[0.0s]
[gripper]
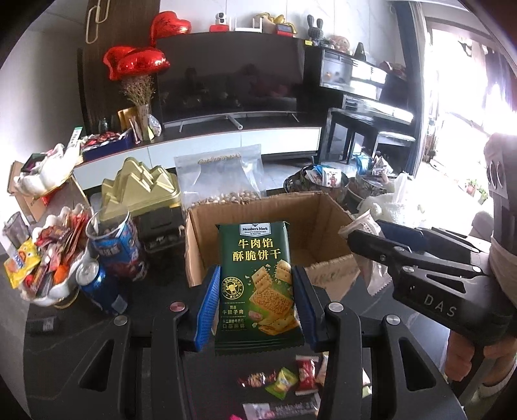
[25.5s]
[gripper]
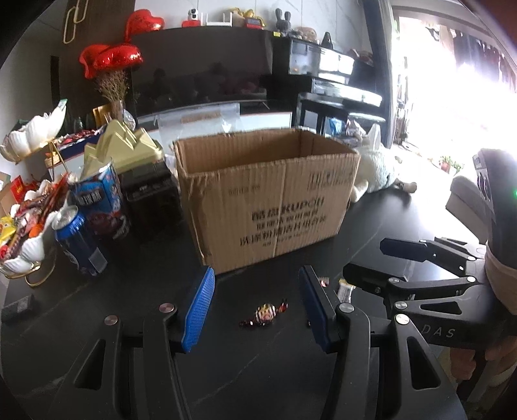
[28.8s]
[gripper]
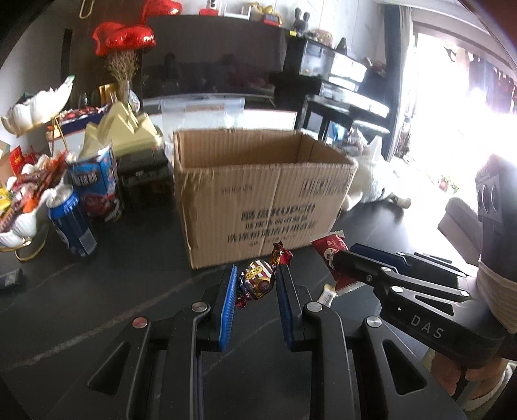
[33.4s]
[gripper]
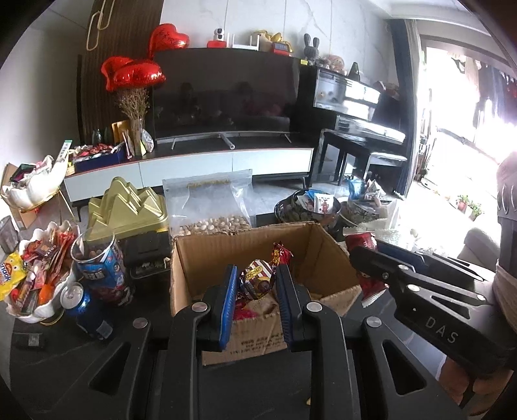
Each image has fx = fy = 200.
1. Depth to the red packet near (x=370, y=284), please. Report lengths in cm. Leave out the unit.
13.0
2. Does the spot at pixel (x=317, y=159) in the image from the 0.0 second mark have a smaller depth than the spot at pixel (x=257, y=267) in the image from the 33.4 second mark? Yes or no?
No
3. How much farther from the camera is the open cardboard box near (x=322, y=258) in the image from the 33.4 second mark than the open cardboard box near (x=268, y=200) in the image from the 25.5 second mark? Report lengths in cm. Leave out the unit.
10.2
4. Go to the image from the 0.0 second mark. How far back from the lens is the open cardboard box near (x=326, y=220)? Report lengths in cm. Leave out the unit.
34.1
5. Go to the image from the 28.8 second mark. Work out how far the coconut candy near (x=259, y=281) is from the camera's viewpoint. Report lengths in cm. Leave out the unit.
11.8
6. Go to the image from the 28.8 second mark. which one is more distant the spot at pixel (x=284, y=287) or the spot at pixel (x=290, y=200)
spot at pixel (x=290, y=200)
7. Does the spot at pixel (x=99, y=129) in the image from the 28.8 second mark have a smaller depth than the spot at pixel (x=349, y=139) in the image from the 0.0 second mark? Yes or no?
Yes
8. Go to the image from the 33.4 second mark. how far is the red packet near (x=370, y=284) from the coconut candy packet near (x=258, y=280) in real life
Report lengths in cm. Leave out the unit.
8.9
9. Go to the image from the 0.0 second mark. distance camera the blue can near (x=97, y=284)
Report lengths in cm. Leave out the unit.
22.8
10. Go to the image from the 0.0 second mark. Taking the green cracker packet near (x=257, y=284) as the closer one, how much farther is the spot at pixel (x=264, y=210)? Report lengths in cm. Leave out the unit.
21.7
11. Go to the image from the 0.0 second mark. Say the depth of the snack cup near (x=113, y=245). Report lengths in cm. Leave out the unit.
27.2
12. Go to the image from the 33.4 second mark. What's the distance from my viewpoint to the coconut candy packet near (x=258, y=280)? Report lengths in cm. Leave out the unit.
11.7
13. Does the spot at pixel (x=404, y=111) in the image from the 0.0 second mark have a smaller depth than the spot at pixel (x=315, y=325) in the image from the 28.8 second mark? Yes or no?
No
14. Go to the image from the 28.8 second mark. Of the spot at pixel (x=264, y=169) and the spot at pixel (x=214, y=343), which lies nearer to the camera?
spot at pixel (x=214, y=343)
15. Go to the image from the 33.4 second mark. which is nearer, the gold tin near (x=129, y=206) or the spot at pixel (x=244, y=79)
gold tin near (x=129, y=206)
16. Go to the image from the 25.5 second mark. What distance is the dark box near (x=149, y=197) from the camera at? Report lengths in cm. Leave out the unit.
31.9
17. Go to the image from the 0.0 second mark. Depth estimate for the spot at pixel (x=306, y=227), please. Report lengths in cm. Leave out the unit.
38.2
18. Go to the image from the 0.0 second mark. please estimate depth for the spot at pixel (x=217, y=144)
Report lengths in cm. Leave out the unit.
128.1
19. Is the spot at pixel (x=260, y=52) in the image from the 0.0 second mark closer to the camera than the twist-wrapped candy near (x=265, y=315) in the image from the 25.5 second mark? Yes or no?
No
